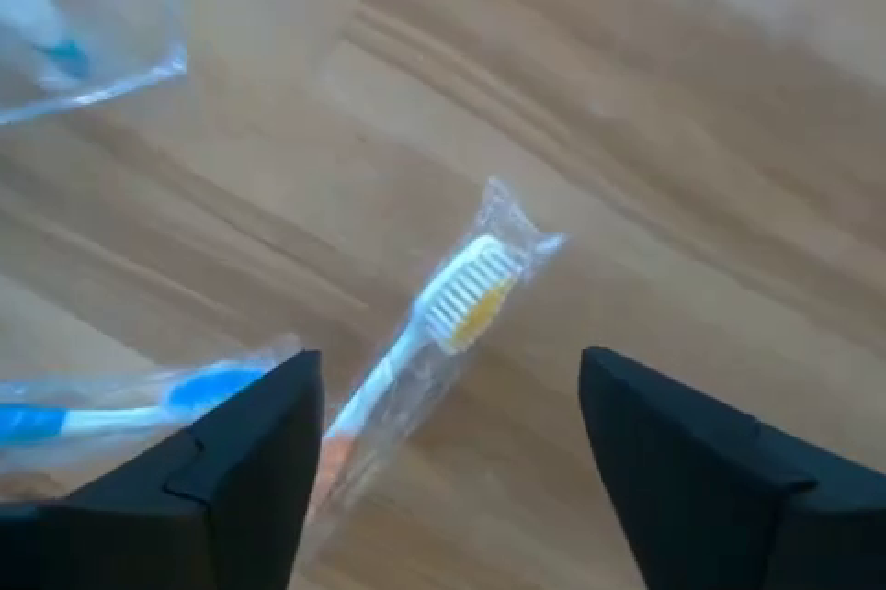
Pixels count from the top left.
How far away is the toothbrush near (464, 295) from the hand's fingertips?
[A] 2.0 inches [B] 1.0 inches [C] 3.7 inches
[A]
